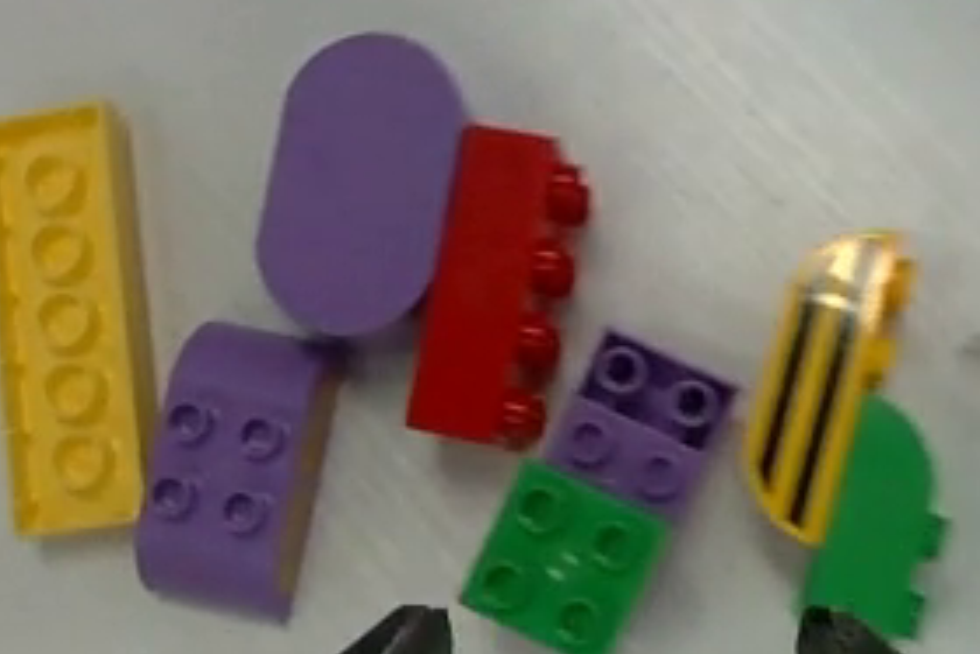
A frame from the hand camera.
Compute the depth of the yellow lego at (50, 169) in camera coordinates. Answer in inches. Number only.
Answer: 12.2
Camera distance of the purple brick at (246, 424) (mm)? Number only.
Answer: 287
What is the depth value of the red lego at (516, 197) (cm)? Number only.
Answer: 27.5
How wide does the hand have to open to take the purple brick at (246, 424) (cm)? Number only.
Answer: 3.4
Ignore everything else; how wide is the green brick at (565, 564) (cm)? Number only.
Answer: 3.1
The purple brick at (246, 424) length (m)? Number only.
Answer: 0.058
